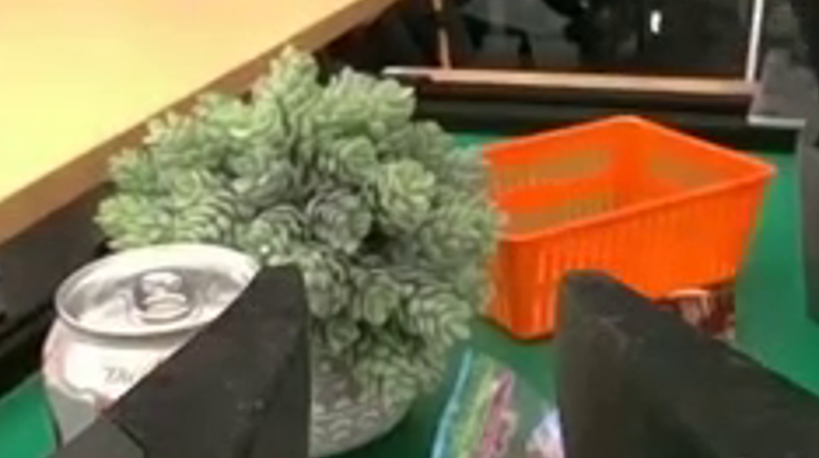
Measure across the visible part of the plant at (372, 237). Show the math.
Actual size ≈ 13.0 cm
Edge pixels: (179, 116), (482, 306)
Apparent size = √((482 - 179)² + (306 - 116)²) = 358 px
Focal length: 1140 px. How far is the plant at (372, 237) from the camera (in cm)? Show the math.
Depth = focal length × actual size / apparent size = 1140 × 13.0 / 358 = 41.4 cm
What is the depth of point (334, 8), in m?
1.120
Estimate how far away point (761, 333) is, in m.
0.497
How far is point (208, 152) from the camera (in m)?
0.405
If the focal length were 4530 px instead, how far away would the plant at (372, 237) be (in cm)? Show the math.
Depth = focal length × actual size / apparent size = 4530 × 13.0 / 358 = 164.5 cm
